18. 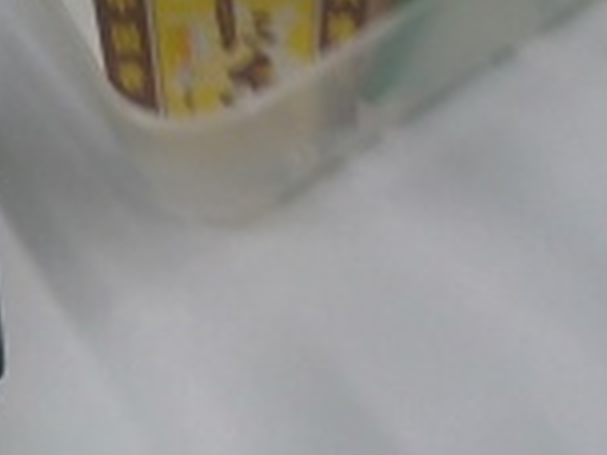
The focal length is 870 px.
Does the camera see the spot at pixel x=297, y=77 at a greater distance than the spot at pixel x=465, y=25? Nope.
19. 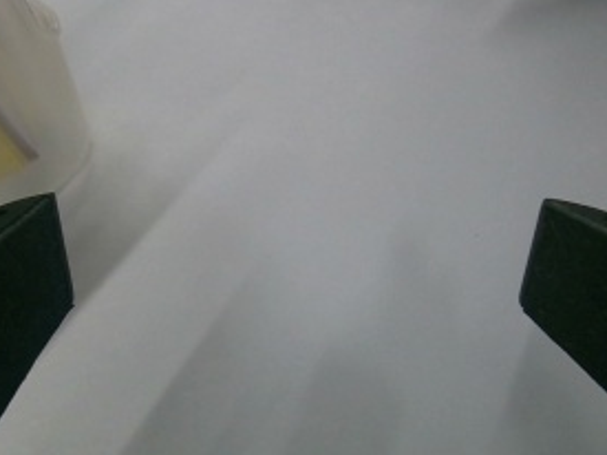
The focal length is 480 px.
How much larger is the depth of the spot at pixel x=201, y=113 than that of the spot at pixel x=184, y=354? About 55 mm.
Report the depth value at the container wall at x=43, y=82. About 134 mm.
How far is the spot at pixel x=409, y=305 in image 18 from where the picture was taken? About 208 mm.
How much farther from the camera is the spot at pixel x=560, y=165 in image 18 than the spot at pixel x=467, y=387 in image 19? 97 mm.
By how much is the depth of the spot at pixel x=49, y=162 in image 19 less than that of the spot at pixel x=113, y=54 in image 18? 38 mm.
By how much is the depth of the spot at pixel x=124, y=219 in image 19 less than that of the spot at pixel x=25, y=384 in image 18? 47 mm.
